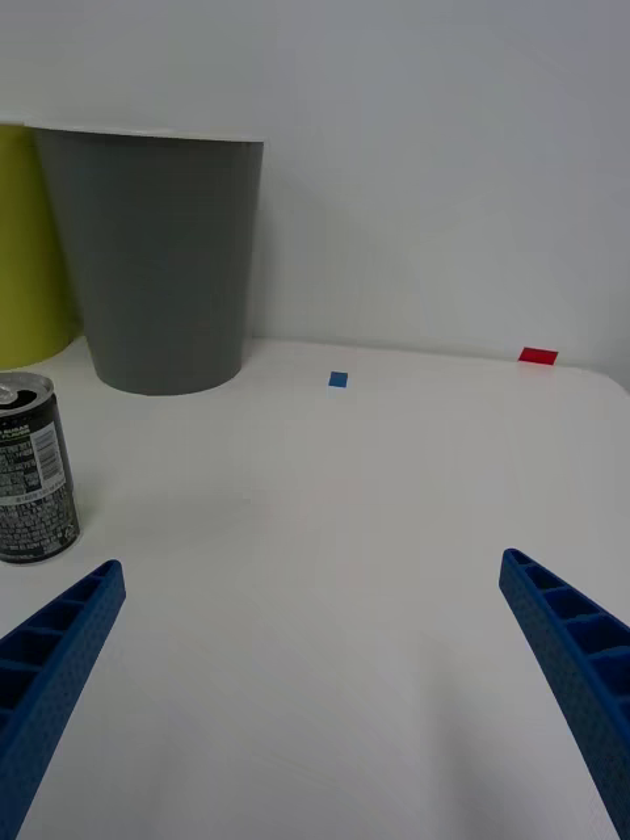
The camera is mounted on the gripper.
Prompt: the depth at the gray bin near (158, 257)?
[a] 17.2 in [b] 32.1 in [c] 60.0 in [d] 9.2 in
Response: [a]

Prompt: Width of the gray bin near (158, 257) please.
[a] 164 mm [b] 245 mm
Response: [a]

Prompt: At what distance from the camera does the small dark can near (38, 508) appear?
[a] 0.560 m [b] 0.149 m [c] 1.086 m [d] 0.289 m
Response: [d]

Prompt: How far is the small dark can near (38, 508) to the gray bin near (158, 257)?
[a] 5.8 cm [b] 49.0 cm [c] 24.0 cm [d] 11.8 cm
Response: [c]

